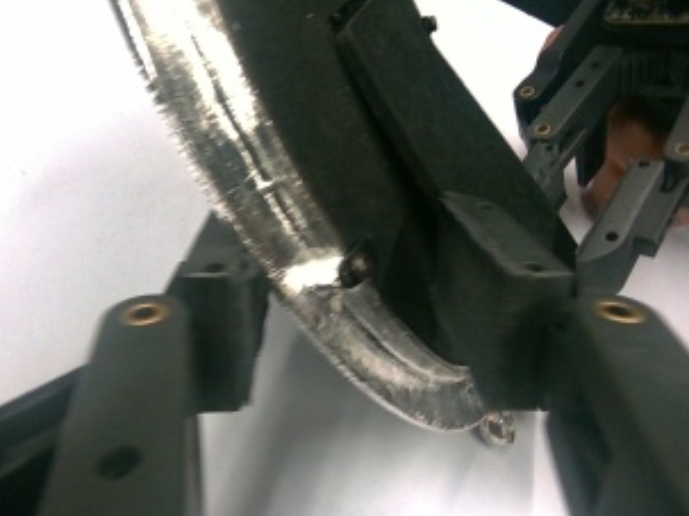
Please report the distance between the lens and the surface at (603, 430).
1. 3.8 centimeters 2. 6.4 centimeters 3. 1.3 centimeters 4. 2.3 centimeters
2
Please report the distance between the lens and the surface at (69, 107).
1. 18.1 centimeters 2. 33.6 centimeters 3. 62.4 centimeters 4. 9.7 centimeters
1
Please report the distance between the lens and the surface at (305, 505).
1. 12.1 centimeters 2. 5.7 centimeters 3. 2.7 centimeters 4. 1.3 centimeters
1
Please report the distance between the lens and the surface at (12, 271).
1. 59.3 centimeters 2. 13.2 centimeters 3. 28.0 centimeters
2
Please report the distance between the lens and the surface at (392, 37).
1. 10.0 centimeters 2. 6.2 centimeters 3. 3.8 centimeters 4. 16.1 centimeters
1
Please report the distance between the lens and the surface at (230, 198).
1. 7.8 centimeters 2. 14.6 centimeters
1
